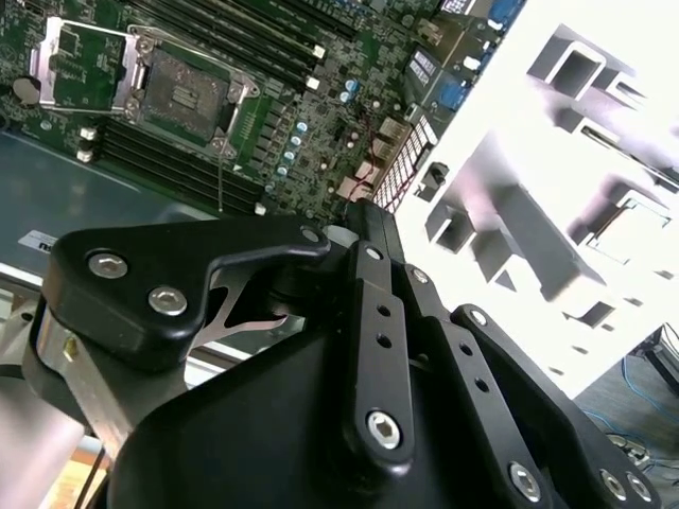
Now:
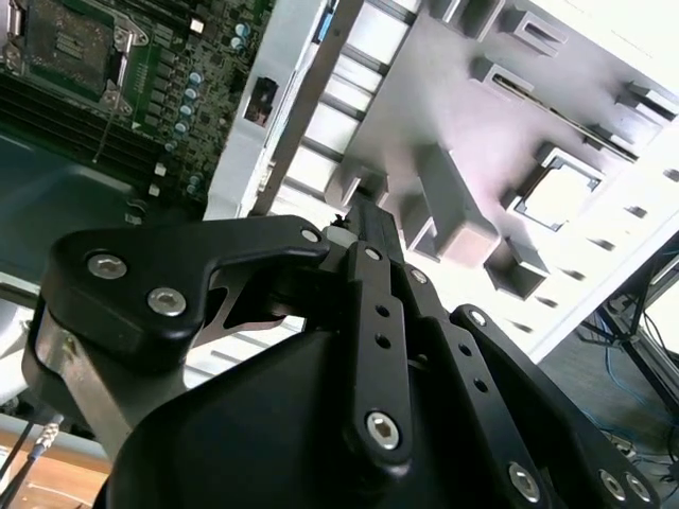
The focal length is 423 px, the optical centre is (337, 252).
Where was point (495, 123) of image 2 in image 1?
[575, 166]
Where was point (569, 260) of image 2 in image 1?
[633, 290]
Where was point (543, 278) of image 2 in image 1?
[613, 309]
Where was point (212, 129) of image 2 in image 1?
[310, 172]
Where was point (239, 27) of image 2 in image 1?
[349, 82]
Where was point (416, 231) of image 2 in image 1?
[497, 267]
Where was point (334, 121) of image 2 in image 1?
hidden
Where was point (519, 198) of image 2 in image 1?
[592, 235]
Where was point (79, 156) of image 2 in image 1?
[182, 196]
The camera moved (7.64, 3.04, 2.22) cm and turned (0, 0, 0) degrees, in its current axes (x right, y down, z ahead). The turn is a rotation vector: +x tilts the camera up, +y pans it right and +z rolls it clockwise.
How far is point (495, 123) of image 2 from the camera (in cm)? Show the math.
Match in image 1: (575, 166)
Lens distortion: small
Without the rotation = (575, 166) rotated by (0, 0, 0) degrees = (575, 166)
Parallax in x = 575 - 495 = 80 px
Pixels from centre = 575 - 337 = 238 px
Depth = (focal length * move right - pixels from centre * move ahead) / parallax = (423 * 7.64 - 238 * 2.22) / 80 = (3231.72 - 528.36) / 80 = 2703.36 / 80 = 33.8 cm
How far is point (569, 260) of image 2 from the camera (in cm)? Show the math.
Match in image 1: (633, 290)
Lens distortion: small
Without the rotation = (633, 290) rotated by (0, 0, 0) degrees = (633, 290)
Parallax in x = 633 - 569 = 64 px
Pixels from centre = 633 - 337 = 296 px
Depth = (focal length * move right - pixels from centre * move ahead) / parallax = (423 * 7.64 - 296 * 2.22) / 64 = (3231.72 - 657.12) / 64 = 2574.6 / 64 = 40.2 cm
